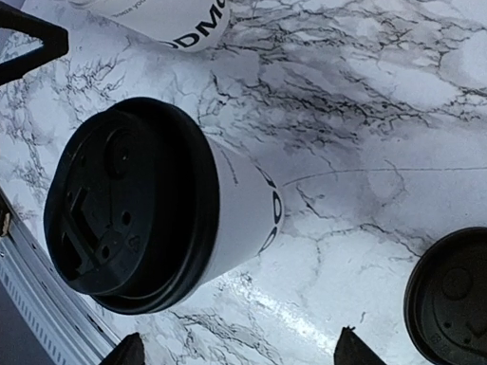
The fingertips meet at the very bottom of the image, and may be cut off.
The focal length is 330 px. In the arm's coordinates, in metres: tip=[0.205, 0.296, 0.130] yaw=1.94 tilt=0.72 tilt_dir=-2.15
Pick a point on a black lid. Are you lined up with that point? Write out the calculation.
Black lid: at (473, 290)
Going straight down, the gripper lands at: (321, 284)
Offset right in the image ≈ 0.094 m
Offset up in the image ≈ -0.002 m
Image right, in the arm's axes = (cos(yaw), sin(yaw)) = (cos(1.94), sin(1.94)) = (-0.361, 0.933)
Image up, in the arm's axes = (-sin(yaw), cos(yaw)) = (-0.933, -0.361)
Move = offset right × image right + offset up × image up = 0.094 × (-0.361, 0.933) + (-0.002) × (-0.933, -0.361) = (-0.032, 0.088) m
New position = tip + move = (0.205, 0.296) + (-0.032, 0.088) = (0.173, 0.384) m
Distance to move = √((-0.032)² + 0.088²) = 0.094 m
Lined up (within 0.02 m)? 0.094 ≥ 0.02, so no
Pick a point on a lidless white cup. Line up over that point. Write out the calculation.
Lidless white cup: at (171, 1)
Going straight down, the gripper lands at: (321, 284)
Offset right in the image ≈ -0.071 m
Offset up in the image ≈ 0.182 m
Image right, in the arm's axes = (cos(yaw), sin(yaw)) = (cos(1.94), sin(1.94)) = (-0.361, 0.933)
Image up, in the arm's axes = (-sin(yaw), cos(yaw)) = (-0.933, -0.361)
Move = offset right × image right + offset up × image up = -0.071 × (-0.361, 0.933) + 0.182 × (-0.933, -0.361) = (-0.144, -0.132) m
New position = tip + move = (0.205, 0.296) + (-0.144, -0.132) = (0.061, 0.164) m
Distance to move = √((-0.144)² + (-0.132)²) = 0.195 m
Already lined up (within 0.02 m)? 0.195 ≥ 0.02, so no
